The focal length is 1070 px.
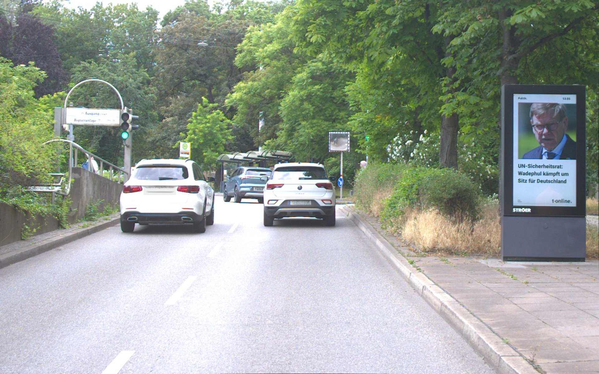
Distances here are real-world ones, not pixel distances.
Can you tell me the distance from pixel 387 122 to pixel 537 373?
2700 cm

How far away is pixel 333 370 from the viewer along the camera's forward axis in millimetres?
8160

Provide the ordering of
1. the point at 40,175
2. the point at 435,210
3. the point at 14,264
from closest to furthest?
the point at 14,264 → the point at 435,210 → the point at 40,175

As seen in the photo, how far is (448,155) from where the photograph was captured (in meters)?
27.5

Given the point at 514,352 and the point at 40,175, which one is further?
the point at 40,175

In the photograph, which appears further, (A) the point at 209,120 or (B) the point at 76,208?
(A) the point at 209,120

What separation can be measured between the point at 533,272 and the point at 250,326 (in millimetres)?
5553

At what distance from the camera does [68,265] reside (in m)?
16.4

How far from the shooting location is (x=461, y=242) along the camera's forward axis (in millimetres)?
16754

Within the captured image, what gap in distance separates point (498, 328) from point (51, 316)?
469 centimetres

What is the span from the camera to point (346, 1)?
81.0 ft

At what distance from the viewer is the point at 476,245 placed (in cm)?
1683

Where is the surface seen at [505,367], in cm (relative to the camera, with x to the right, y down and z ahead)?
(154, 136, 791)

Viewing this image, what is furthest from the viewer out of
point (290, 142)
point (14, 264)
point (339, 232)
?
point (290, 142)

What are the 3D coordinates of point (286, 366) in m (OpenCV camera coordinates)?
(-0.08, 1.42, 8.30)

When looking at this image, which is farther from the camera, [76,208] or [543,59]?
[76,208]

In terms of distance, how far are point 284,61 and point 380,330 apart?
46.2m

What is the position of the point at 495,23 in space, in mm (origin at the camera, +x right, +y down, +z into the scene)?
(3668, -2933, 19773)

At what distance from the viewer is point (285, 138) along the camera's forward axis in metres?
65.5

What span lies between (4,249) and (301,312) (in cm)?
730

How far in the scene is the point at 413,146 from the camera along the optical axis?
103ft

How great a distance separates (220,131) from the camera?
255 feet

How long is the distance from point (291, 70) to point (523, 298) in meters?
48.6
